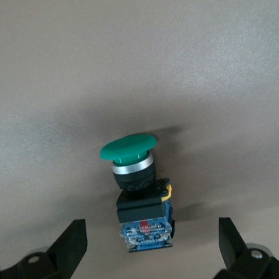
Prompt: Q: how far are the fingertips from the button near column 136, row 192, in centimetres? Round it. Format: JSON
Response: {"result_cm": 3}

